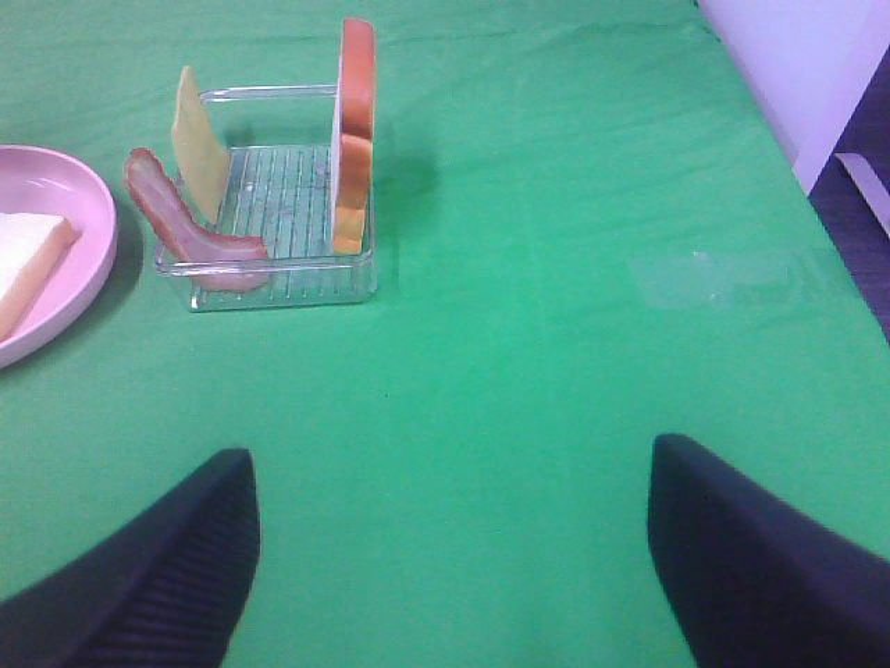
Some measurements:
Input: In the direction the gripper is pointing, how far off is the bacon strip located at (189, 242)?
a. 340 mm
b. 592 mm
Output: a. 340 mm
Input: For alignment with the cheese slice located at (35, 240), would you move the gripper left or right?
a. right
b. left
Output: b. left
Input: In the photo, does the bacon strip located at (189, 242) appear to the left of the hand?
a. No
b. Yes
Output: b. Yes
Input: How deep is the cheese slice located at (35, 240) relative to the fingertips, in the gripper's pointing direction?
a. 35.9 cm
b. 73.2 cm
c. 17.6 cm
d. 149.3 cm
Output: a. 35.9 cm
